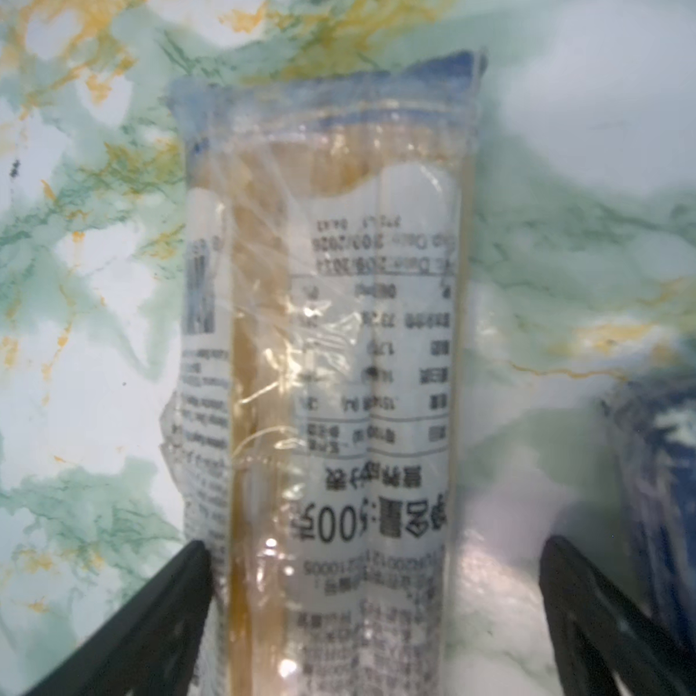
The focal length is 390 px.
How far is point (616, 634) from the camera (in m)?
0.065
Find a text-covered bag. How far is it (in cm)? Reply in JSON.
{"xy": [330, 361], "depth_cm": 8.3}
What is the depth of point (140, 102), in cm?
13.1
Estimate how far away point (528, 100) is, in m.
0.090
